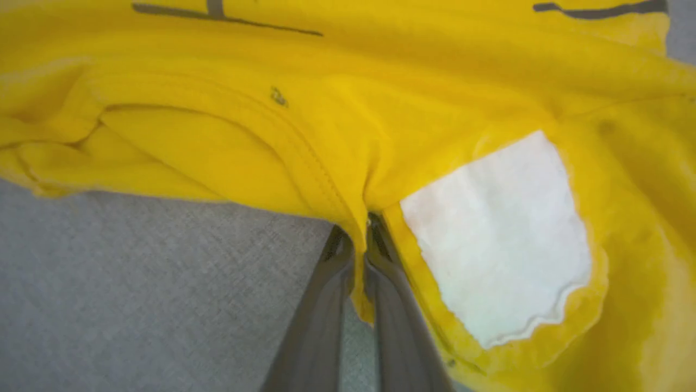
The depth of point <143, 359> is 3.2 inches.
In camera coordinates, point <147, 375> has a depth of 3.2 inches.
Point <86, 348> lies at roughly 3.1 inches from the camera.
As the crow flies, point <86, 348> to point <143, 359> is 0.7 inches.
